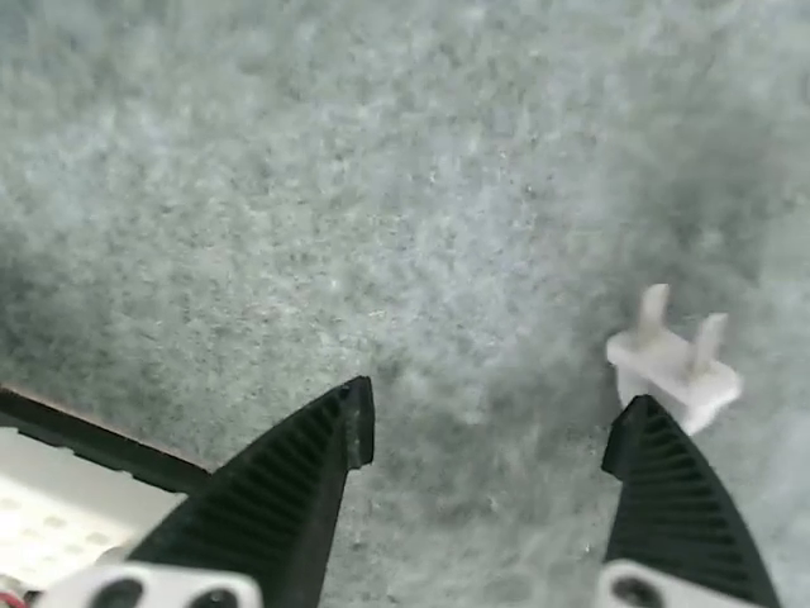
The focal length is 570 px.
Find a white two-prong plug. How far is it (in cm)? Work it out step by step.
Position in the image: (670, 364)
Endpoints: (619, 333), (741, 392)
Span in the image = √((741 − 619)² + (392 − 333)²) = 136 px
Real span ≈ 2.8 cm
Distance = focal length × real span ÷ span in the image = 570 × 2.8 ÷ 136 = 11.7 cm
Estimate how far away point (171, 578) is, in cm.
7.3
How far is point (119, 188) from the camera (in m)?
0.115
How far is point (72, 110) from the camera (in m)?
0.108
